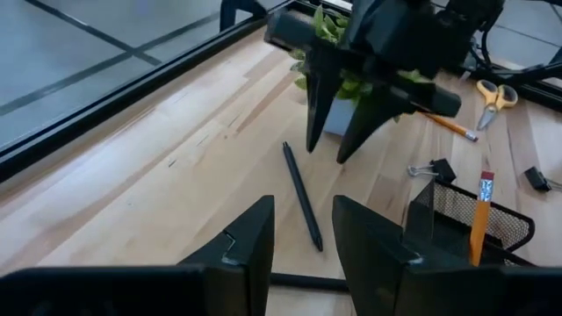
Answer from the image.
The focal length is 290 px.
Which one is less deep in the scene, the surface at 51,245 or the dark pencil near 295,172?
surface at 51,245

Compare the surface at 52,73 with the surface at 368,29: which one is closer to the camera?
surface at 368,29

Say how far the surface at 262,256 is from the dark pencil near 295,172. Answer in cm. Just the number.
25.7

Kindly provide the distance between the surface at 51,245 and the surface at 368,29. Answer in cm. Just the number.
30.9

What depth does the camera see the surface at 284,285 at, in cm? Just the number.
24.6

How far into the scene is the surface at 356,269, counting from the camera, in cm? Just the number.
8.4

What depth does the camera see the surface at 79,132 at, in cm? Just the number.
31.0

The surface at 262,256 is how far from the camera, in cm? Just the number.
7.2

